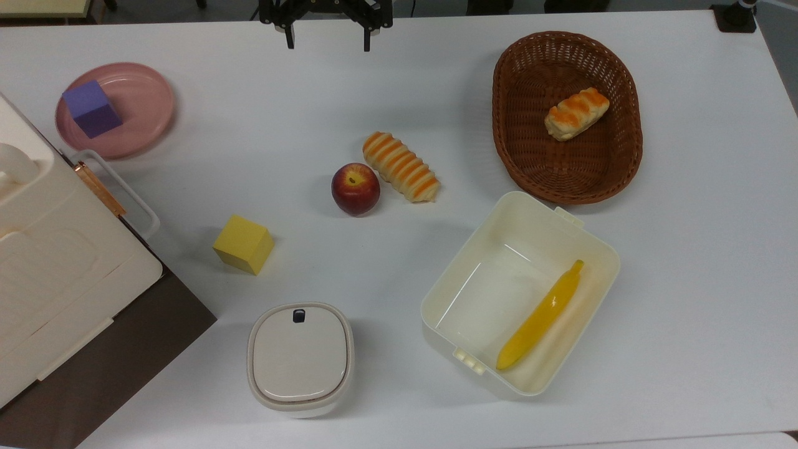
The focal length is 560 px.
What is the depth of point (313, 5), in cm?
60.3
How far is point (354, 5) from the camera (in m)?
0.633
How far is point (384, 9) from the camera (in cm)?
61.9
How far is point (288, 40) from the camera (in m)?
0.664
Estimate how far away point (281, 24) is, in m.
0.636
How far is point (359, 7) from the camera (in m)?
0.627
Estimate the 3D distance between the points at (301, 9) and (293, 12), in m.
0.010
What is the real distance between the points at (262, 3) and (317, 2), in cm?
6.2
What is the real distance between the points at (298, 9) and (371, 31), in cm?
9.2
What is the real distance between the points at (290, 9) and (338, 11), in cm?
5.4
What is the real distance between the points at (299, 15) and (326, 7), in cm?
3.1
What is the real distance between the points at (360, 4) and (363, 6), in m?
0.007
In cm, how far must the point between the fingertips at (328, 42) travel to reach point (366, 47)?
4.9
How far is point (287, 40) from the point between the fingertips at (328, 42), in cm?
5.1
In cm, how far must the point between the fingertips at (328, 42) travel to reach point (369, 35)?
5.6
